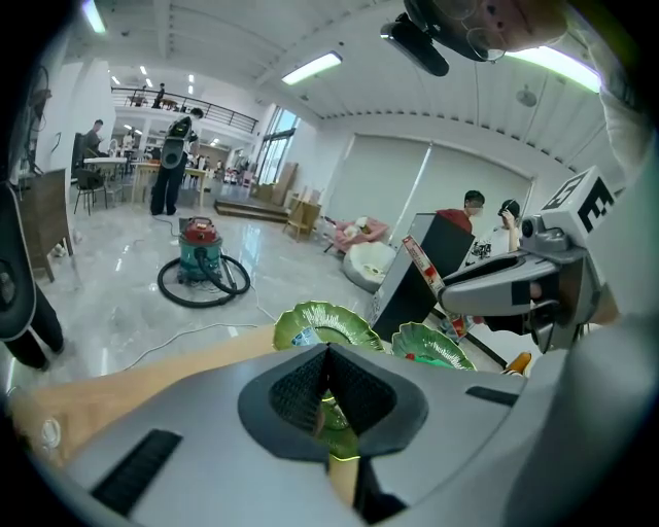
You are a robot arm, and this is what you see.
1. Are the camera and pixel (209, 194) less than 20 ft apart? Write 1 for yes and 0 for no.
1
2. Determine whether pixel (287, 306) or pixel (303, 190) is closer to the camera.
Pixel (287, 306).
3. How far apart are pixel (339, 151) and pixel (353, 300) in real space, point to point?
10.4 ft.
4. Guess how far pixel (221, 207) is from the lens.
8.7 ft.
